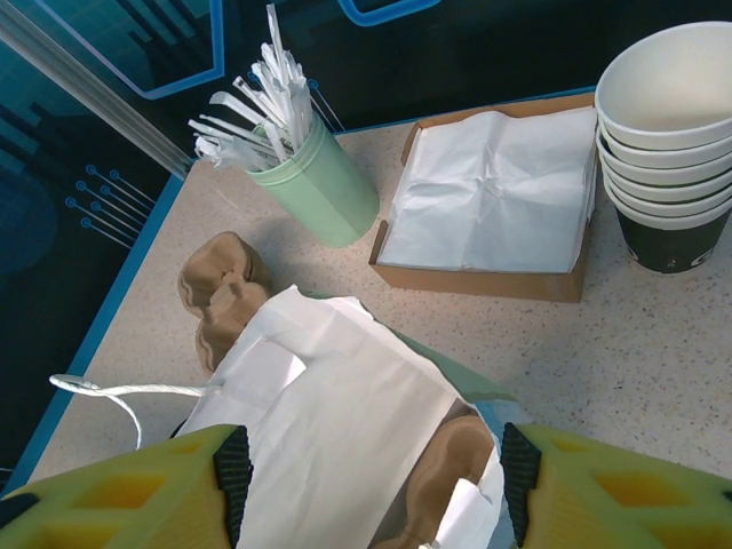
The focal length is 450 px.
Q1. Judging from the image, how far is the brown pulp carrier at (x=445, y=480) from the spot at pixel (x=699, y=26)?
A1. 13.9 inches.

Q2. Judging from the image, how far is the spot at pixel (x=536, y=462) from the spot at pixel (x=61, y=411)?
A2. 35.0 inches.

Q3. Judging from the image, how far is the spot at pixel (x=134, y=111) from the spot at pixel (x=280, y=24)?
A3. 17.0 inches.

Q4. Judging from the image, how far is the spot at pixel (x=469, y=220) from the spot at pixel (x=198, y=531)?
A4. 16.8 inches.

Q5. The spot at pixel (x=469, y=220): more than 10 inches from the lens or not?
A5. Yes.

Q6. Compared with the spot at pixel (x=198, y=531), is the brown pulp carrier at (x=445, y=480) closer to the camera?
A6. No.

Q7. Of the two, the spot at pixel (x=699, y=26) and the spot at pixel (x=536, y=462), which one is farther back?
A7. The spot at pixel (x=699, y=26).

